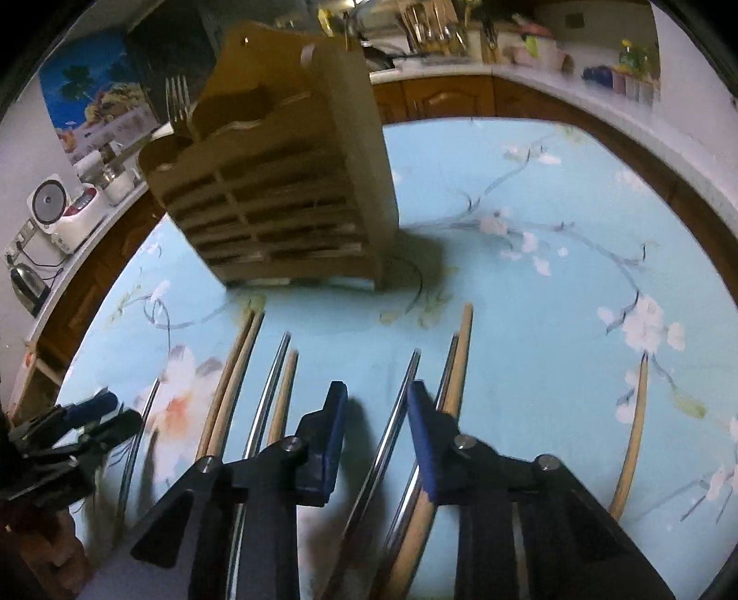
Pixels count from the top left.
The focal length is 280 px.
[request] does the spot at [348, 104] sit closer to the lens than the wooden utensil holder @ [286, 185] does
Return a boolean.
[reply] true
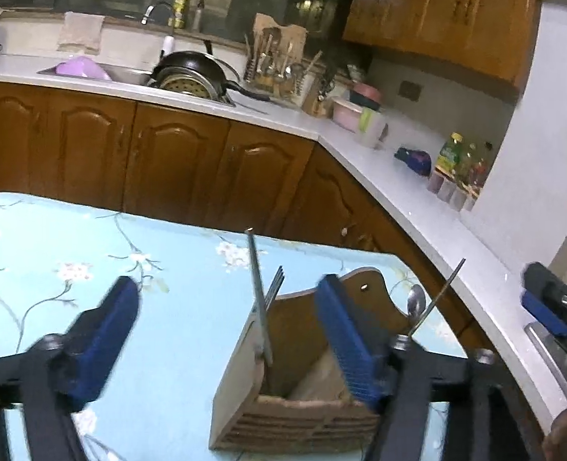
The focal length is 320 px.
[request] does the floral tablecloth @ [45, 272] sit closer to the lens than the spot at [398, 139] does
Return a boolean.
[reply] true
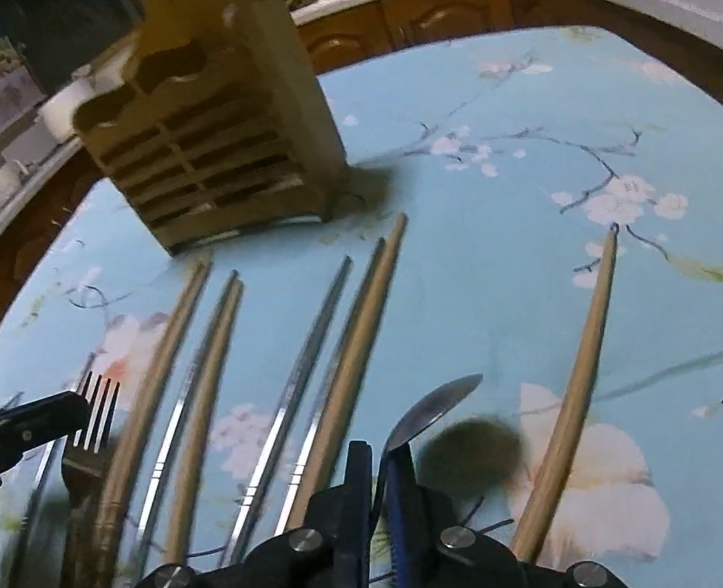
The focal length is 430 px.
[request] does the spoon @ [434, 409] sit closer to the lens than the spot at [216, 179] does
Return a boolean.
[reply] true
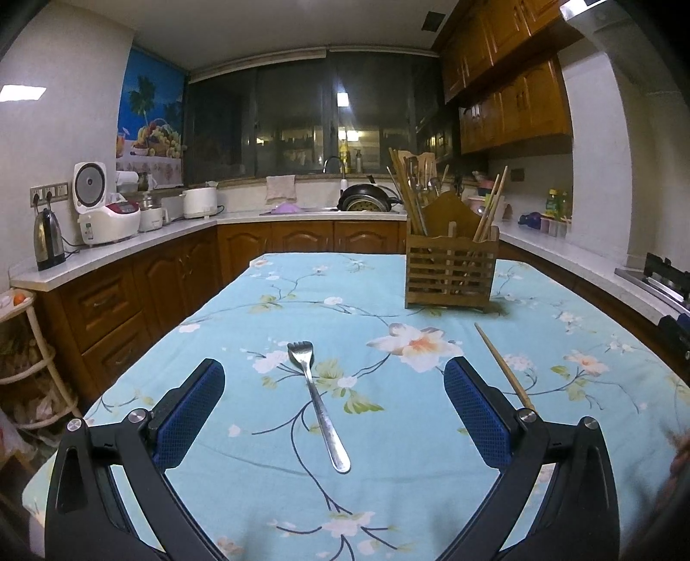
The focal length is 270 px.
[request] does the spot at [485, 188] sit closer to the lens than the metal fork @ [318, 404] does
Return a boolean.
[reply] false
